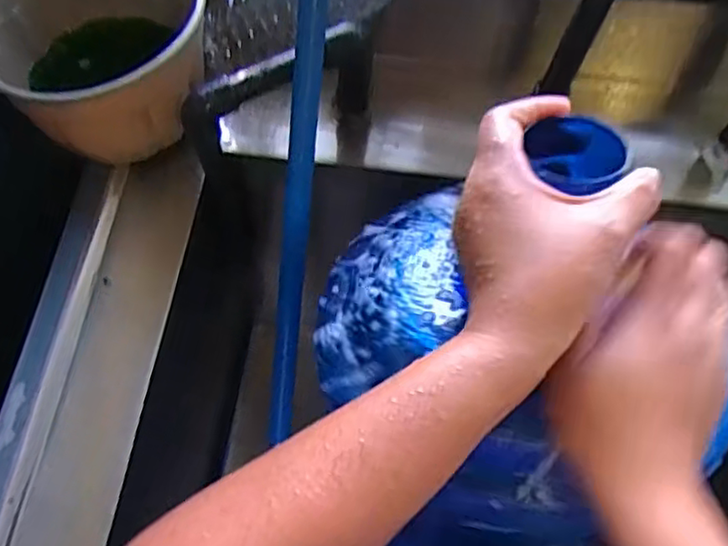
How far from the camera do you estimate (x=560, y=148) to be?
0.34 metres

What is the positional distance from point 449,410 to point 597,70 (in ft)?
1.66

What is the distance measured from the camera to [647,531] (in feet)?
0.93

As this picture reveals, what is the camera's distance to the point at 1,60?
0.48m

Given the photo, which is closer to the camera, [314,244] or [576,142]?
[576,142]

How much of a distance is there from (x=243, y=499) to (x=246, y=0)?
38.8 cm

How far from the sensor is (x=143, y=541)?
0.867 feet

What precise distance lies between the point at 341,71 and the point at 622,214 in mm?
292

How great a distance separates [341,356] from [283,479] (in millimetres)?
136

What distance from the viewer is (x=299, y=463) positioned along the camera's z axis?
0.28 meters

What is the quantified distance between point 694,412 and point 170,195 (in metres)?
0.39

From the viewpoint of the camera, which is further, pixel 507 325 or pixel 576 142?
pixel 576 142

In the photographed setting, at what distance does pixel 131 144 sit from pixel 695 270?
377 millimetres

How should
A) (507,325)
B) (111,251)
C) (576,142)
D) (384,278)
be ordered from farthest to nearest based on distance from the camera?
(111,251)
(384,278)
(576,142)
(507,325)

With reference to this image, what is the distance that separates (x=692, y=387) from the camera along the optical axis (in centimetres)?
31.6

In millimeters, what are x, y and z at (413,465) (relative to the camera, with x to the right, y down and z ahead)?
(20, 83, 282)

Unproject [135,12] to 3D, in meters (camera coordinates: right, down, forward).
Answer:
(-0.198, -0.225, 0.564)

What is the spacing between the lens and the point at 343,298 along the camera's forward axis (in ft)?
1.42

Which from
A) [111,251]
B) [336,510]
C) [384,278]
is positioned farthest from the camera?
[111,251]

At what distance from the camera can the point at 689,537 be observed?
0.28m

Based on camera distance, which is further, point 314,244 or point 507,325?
point 314,244

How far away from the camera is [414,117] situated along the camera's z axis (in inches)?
27.27

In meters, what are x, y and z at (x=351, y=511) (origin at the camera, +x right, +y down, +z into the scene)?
(-0.005, 0.098, 0.267)
